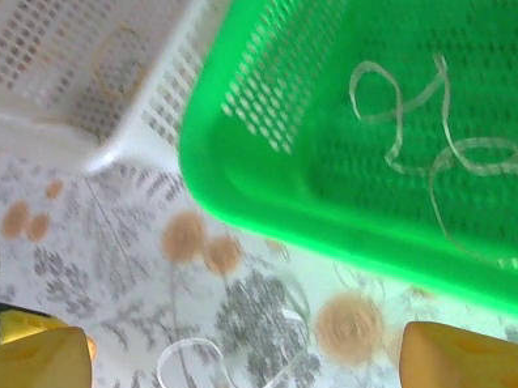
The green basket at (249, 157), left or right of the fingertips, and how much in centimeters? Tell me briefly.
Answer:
Something like 0.7 cm to the right.
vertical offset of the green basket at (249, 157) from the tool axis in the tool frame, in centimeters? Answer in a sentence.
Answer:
Move 6.6 cm down.
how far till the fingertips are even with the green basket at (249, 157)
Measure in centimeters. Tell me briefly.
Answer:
22.4 cm from the fingertips.
